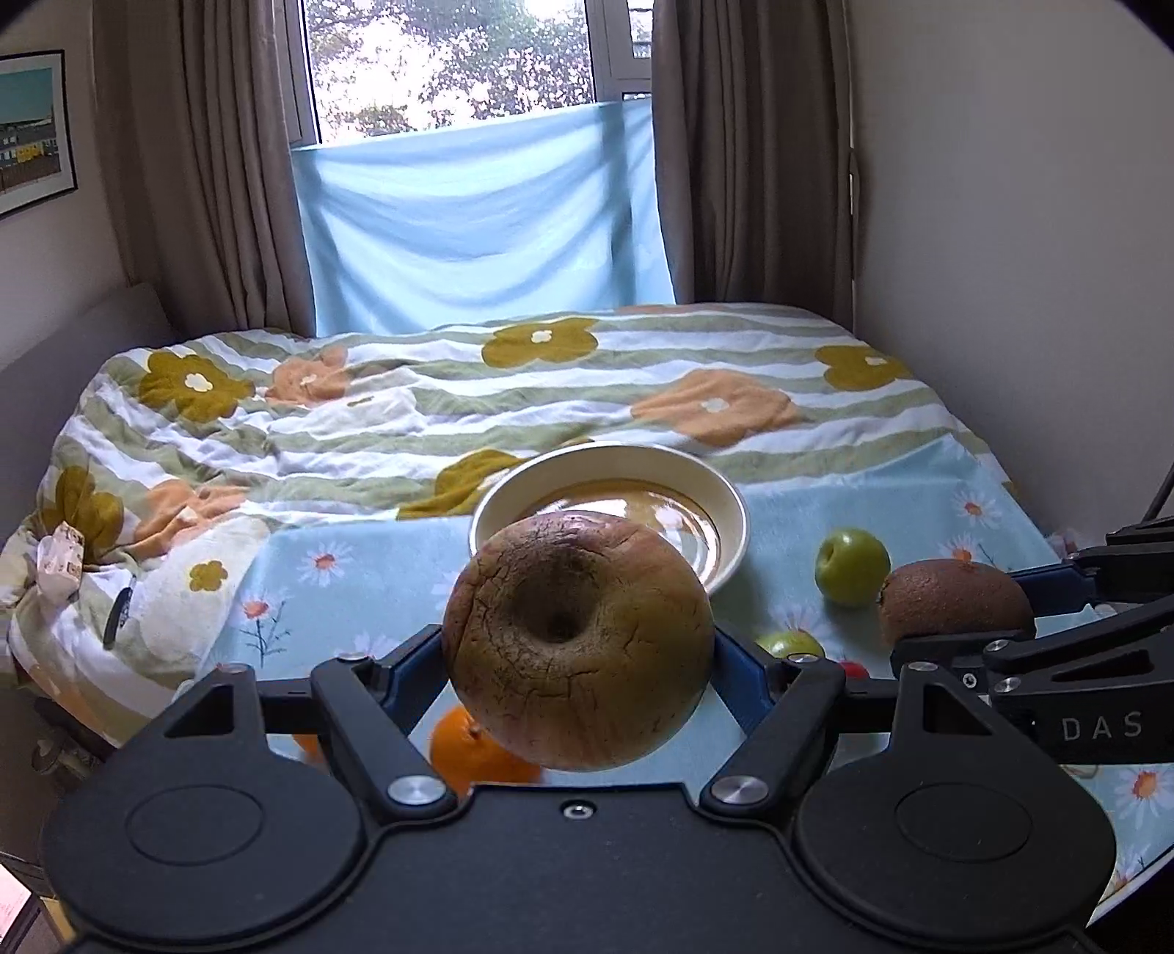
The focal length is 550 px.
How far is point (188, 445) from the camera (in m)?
0.949
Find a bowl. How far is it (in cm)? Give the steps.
Location: (662, 488)
Endpoints: (493, 486), (747, 531)
Size in pixels = sqrt((747 - 493)^2 + (531 - 486)^2) = 258 px
Actual size: about 19.6 cm
Depth = focal length * actual size / size in pixels = 550 * 19.6 / 258 = 41.8 cm
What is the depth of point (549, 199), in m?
1.422
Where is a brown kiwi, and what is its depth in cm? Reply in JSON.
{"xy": [927, 597], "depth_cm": 15.6}
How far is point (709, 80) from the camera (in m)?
1.075
